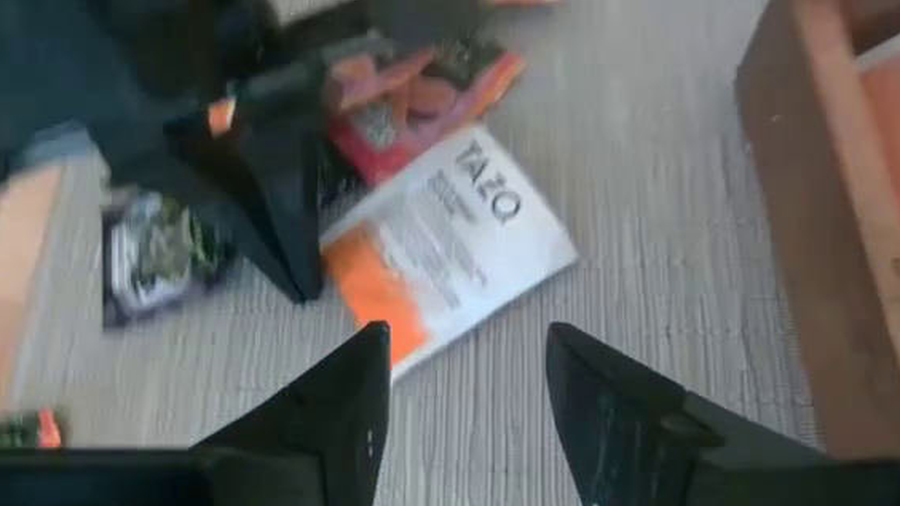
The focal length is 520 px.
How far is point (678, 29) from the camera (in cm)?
18.8
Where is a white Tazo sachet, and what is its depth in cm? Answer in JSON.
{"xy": [452, 240], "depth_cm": 19.3}
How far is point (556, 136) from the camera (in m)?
0.193
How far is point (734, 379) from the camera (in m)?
0.154
